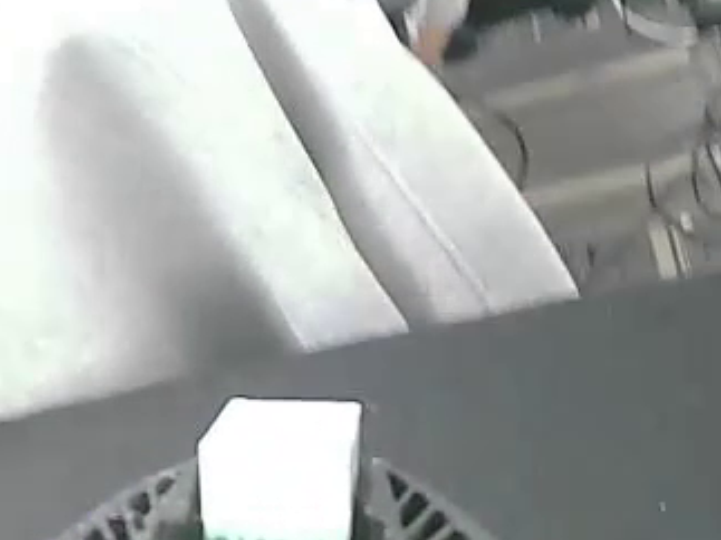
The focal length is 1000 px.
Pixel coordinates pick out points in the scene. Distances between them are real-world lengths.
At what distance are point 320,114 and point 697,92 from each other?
1.256 metres

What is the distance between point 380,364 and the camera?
480mm

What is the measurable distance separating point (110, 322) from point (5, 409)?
0.279 feet

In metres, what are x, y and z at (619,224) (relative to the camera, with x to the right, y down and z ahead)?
(0.386, -0.067, 1.520)

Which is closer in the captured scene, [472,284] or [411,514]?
[411,514]

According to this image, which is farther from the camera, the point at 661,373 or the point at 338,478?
the point at 661,373

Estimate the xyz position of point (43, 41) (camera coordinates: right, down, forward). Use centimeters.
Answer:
(-14.5, -10.4, 46.5)

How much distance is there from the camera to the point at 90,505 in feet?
1.616

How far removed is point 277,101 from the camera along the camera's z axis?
1.645 feet

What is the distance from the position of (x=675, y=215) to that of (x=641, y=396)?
3.725 ft

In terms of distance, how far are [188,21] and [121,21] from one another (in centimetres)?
3.0

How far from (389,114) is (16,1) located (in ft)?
0.622

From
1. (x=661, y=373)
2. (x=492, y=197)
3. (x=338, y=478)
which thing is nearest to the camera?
(x=338, y=478)

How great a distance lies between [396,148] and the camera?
21.21 inches

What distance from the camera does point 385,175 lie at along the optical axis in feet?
1.773

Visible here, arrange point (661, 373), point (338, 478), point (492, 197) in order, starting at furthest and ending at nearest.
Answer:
point (492, 197)
point (661, 373)
point (338, 478)

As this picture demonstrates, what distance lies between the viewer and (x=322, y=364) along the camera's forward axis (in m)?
0.493

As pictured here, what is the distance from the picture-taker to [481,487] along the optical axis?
1.369 feet

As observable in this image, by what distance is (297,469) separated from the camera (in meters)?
0.122

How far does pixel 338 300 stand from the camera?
54.4 cm

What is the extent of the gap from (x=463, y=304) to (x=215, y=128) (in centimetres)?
18.4

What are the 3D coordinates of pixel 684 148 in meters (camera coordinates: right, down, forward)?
(0.494, -0.185, 1.567)
